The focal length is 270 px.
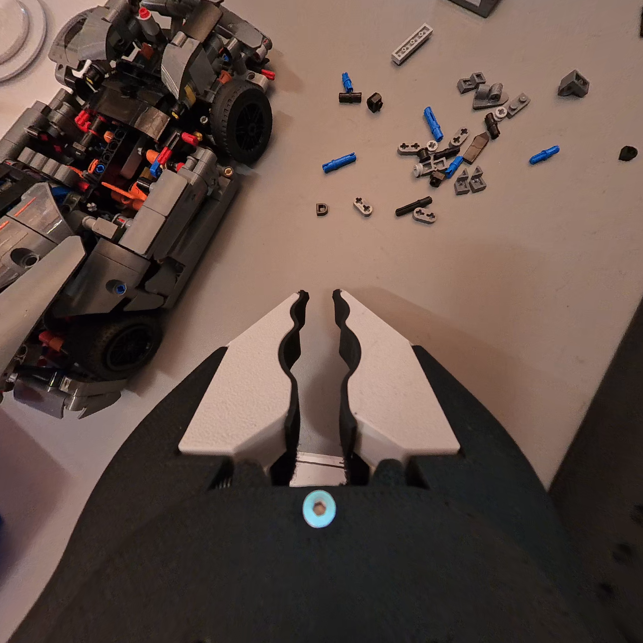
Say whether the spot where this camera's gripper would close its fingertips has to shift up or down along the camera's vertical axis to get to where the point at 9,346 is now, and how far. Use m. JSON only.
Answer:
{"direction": "down", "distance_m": 0.026}

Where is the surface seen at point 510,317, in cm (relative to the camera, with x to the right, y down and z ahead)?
(11.9, -0.3, 17.0)

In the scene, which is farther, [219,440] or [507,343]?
[507,343]

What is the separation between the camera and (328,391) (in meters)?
0.17

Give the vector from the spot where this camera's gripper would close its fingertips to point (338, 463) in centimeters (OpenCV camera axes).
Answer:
(1.1, 10.5, 1.7)

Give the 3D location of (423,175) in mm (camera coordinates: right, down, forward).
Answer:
(69, -99, 182)

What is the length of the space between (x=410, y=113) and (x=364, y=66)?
5.0 cm

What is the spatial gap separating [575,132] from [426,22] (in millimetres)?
130

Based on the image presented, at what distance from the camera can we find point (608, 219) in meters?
0.17

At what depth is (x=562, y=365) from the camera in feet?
0.54

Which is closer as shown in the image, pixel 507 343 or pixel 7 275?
pixel 7 275

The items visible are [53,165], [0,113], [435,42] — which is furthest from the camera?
[0,113]

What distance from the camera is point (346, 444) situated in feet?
0.26

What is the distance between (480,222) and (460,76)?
107mm

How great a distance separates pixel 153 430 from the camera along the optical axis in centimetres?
6.7

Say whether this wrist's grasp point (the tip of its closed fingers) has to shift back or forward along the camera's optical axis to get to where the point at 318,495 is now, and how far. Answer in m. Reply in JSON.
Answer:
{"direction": "back", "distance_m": 0.100}

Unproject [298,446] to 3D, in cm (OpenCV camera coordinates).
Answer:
(-1.5, 8.0, 17.3)

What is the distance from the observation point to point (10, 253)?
0.12 meters

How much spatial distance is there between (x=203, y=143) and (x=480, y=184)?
0.617ft

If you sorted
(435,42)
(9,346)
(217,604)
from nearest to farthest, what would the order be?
(217,604) < (9,346) < (435,42)

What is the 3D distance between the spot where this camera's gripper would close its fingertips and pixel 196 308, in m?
0.10

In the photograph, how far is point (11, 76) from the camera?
212 mm

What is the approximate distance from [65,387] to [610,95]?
379mm

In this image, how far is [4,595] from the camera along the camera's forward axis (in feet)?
0.58

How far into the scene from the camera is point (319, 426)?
17.3cm

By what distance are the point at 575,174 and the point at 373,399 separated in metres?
0.21

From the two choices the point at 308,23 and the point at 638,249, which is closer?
the point at 638,249
